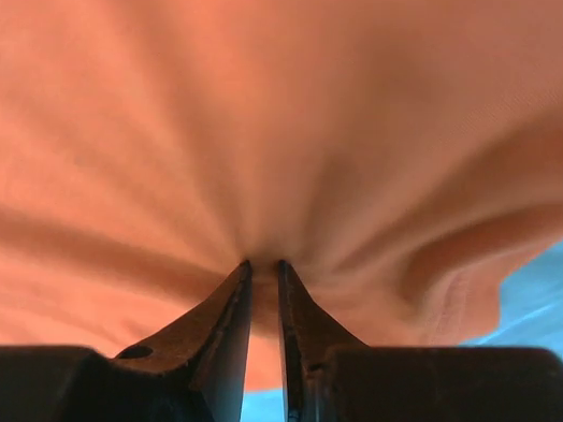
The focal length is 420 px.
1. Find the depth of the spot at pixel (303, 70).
0.096 m
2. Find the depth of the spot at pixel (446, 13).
0.086 m
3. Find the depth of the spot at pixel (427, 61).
0.094 m
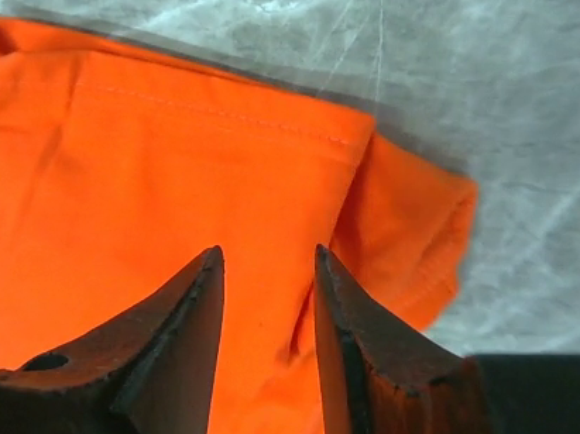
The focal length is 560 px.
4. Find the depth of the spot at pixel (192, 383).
0.112 m
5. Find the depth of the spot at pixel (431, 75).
0.192 m
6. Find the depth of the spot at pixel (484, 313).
0.235 m
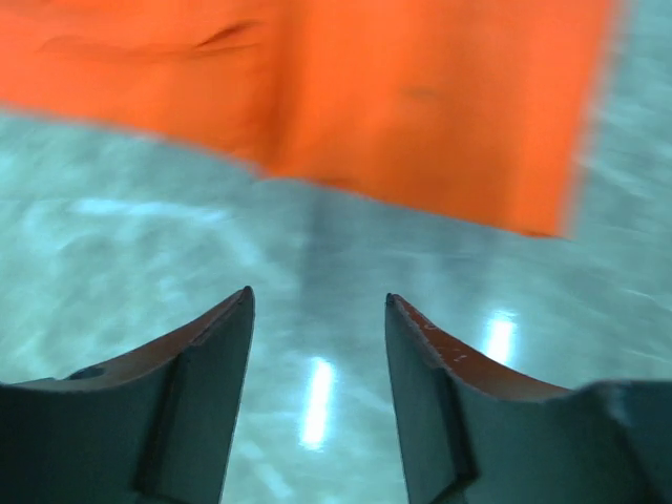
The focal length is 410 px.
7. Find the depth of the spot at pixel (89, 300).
0.263 m
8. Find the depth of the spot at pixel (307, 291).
0.249 m
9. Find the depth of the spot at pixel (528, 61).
0.227 m
